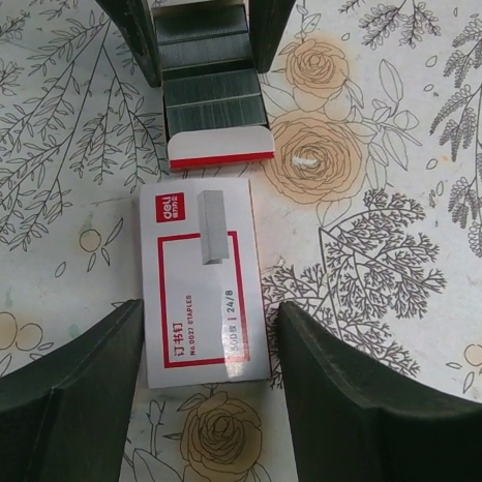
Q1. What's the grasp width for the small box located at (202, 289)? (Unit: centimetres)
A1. Something like 3.7 centimetres.

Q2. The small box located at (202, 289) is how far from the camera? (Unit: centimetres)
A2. It's 14.1 centimetres away.

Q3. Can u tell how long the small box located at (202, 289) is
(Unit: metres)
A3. Best guess, 0.066 metres.

